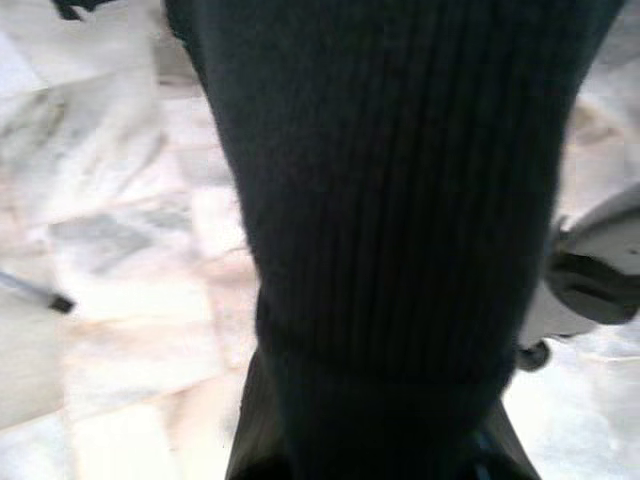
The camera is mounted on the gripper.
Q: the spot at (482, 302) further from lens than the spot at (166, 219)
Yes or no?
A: no
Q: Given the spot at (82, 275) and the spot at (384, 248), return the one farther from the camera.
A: spot at (82, 275)
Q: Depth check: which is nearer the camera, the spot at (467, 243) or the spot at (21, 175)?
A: spot at (467, 243)
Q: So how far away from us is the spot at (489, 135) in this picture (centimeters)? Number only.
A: 6.5
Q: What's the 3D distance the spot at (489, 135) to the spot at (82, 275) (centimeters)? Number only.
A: 82.3
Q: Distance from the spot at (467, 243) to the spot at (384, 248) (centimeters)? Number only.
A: 1.5
